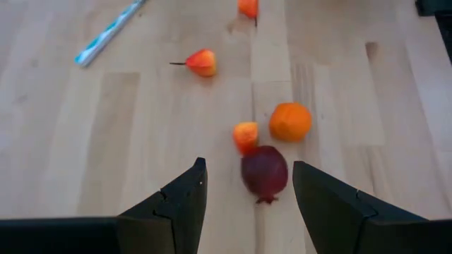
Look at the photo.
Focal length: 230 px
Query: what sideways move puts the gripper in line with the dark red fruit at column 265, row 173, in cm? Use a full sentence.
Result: The left/right gap between the gripper fingers and the dark red fruit at column 265, row 173 measures 2.1 cm right.
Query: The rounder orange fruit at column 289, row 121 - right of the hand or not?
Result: Yep
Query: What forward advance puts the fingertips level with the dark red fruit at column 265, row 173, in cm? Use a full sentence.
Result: The forward distance from the fingertips along the gripper's axis to the dark red fruit at column 265, row 173 is 7.4 cm.
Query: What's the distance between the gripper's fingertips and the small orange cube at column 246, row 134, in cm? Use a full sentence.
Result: Distance from the claw tips to the small orange cube at column 246, row 134 is estimated at 11.7 cm.
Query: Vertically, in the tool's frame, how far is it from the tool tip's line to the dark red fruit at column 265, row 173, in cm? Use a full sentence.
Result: Viewed through the wrist-mounted camera, the dark red fruit at column 265, row 173 is displaced vertically from the gripper's boresight by 4.7 cm down.
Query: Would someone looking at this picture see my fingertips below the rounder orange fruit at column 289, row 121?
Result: Yep.
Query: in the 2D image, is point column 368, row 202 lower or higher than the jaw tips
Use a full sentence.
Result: Point column 368, row 202 is lower in the 2D image.
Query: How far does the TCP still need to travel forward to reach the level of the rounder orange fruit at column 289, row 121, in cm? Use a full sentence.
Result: Depth-wise, along the approach, the rounder orange fruit at column 289, row 121 lies in front of the fingers by 10.9 cm.
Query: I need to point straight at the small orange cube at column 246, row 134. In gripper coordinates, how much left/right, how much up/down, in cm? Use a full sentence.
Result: The in-plane displacement from the gripper axis to the small orange cube at column 246, row 134 amounts to 0.7 cm right and 2.6 cm down.
